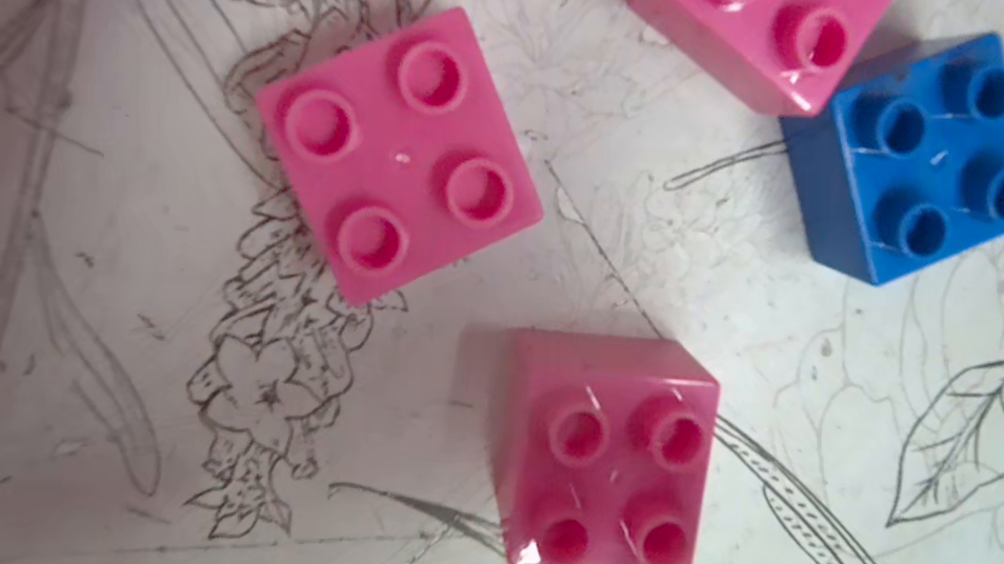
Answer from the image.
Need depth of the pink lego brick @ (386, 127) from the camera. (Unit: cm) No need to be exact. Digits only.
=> 10
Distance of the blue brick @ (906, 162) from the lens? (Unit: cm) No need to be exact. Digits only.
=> 12
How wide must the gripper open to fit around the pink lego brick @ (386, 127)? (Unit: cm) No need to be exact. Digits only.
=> 3
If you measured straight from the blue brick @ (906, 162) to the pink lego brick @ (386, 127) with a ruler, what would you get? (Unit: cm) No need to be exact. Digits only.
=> 8
